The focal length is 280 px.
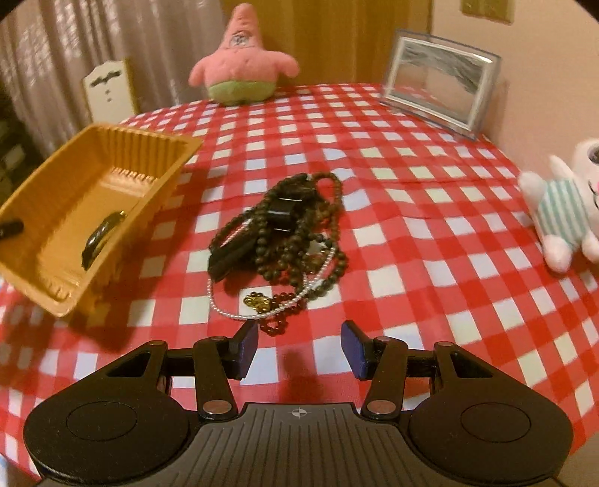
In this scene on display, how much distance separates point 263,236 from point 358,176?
0.160 metres

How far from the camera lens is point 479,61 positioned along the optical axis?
0.310 m

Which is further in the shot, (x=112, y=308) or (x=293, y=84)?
(x=293, y=84)

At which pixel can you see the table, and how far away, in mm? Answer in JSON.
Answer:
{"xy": [411, 224], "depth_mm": 269}

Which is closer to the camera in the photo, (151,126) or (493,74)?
(493,74)

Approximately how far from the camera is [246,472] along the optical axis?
0.125 ft

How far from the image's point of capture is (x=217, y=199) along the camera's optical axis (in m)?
0.324

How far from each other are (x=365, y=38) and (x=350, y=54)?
2.37 inches

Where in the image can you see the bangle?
(99, 239)

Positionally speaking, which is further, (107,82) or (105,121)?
(105,121)

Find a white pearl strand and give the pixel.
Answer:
(279, 309)

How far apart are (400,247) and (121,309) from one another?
0.271 m

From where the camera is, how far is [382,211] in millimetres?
280

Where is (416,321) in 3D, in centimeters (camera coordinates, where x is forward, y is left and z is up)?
(20.1, -9.2, -4.9)

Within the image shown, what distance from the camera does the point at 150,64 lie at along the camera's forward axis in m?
1.114

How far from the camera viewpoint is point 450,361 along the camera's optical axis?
7.3cm

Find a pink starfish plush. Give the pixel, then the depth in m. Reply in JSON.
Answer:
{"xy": [239, 63], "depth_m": 0.462}

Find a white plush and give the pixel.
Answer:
[569,217]

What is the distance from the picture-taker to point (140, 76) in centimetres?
114.6

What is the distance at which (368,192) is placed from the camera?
302 millimetres

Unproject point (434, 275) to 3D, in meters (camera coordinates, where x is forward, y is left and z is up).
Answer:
(0.228, -0.120, -0.015)

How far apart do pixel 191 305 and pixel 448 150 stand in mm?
421
